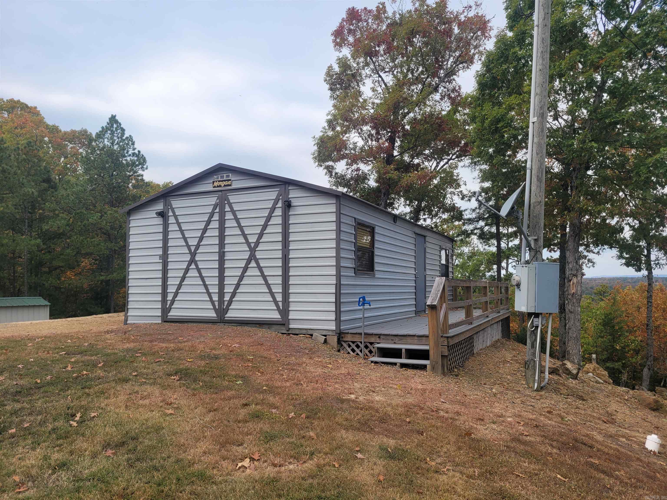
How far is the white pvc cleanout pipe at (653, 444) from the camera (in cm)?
445.0
